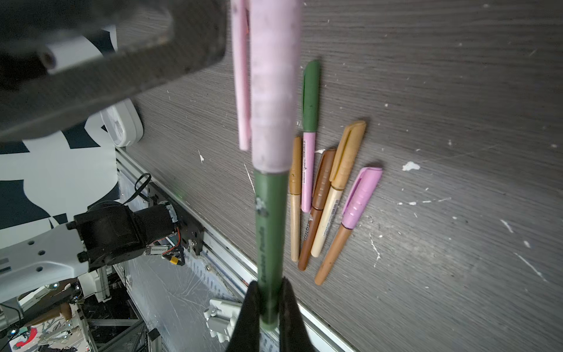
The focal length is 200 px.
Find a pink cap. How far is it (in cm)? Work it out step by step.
Position in the image: (368, 177)
Endpoints: (344, 226), (373, 167)
Apparent size = √((373 − 344)² + (226 − 167)²) = 66 px
Real size ≈ 5.7 cm
Distance = focal length × real size ÷ apparent size = 200 × 5.7 ÷ 66 = 17.3 cm
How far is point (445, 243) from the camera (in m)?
0.151
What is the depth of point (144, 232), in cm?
34.9
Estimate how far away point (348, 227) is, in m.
0.184
